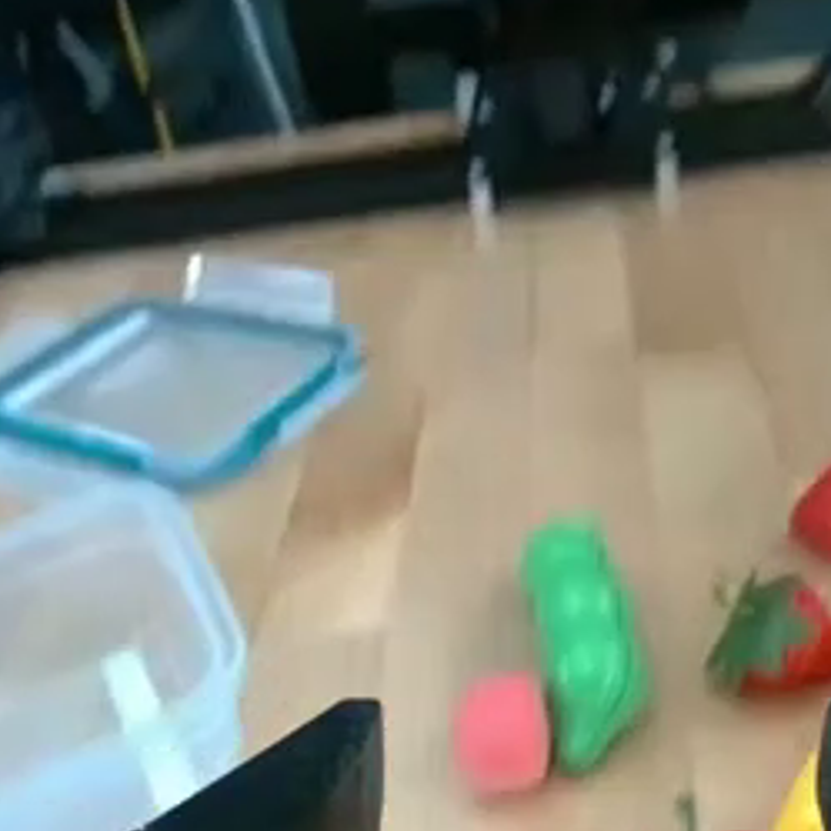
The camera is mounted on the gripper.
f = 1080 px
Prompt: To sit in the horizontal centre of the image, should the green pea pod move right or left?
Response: left

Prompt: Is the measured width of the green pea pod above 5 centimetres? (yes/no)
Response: no

